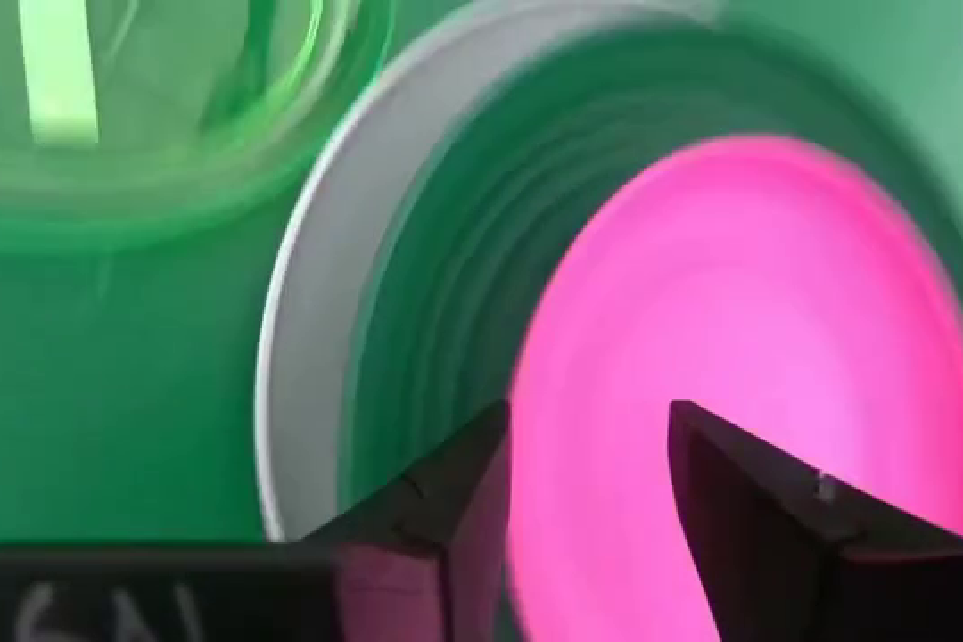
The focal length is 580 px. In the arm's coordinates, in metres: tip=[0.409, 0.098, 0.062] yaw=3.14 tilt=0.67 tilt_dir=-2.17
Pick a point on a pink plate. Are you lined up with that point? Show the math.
Pink plate: pixel (749, 296)
Going straight down, the gripper lands at: (495, 424)
Gap right in the picture ≈ 0.089 m
Gap up in the picture ≈ 0.043 m
Picture right, in the arm's axes = (cos(yaw), sin(yaw)) = (cos(3.14), sin(3.14)) = (-1.000, 0.002)
Picture up, in the arm's axes = (-sin(yaw), cos(yaw)) = (-0.002, -1.000)
Move = gap right * picture right + gap up * picture up = 0.089 * (-1.000, 0.002) + 0.043 * (-0.002, -1.000) = (-0.089, -0.043) m
Goal = tip + move = (0.409, 0.098) + (-0.089, -0.043) = (0.320, 0.055) m
Length of the move = sqrt((-0.089)^2 + (-0.043)^2) = 0.099 m
Lined up (within 0.02 m)? 0.099 >= 0.02, so no
